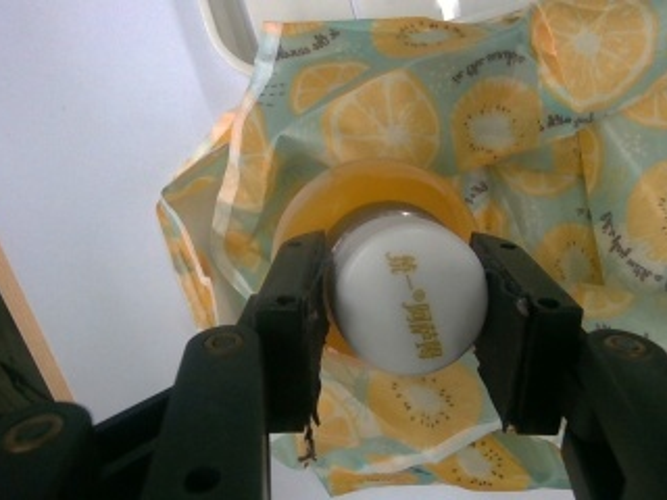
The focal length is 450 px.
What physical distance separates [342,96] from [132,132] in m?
0.131

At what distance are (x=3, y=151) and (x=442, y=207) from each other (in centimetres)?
23.2

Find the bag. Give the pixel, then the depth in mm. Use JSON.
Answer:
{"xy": [630, 157], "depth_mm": 195}

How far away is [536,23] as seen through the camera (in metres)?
0.186

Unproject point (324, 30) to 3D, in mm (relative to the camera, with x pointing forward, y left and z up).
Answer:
(180, 4, 88)

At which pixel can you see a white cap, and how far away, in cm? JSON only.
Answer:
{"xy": [409, 303], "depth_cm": 8.9}

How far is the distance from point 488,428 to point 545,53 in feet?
0.523

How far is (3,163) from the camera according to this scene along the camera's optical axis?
239 mm

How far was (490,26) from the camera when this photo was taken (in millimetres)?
191

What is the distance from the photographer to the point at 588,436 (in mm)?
68

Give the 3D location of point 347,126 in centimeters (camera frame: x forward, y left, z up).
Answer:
(16.5, -0.5, 4.5)

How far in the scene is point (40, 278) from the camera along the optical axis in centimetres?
24.7

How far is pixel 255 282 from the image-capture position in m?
0.218

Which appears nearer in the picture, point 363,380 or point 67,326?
point 363,380

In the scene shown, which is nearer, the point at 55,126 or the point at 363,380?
the point at 363,380

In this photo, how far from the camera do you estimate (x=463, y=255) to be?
89 mm

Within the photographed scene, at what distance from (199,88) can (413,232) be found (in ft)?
0.624

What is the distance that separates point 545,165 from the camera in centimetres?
22.9
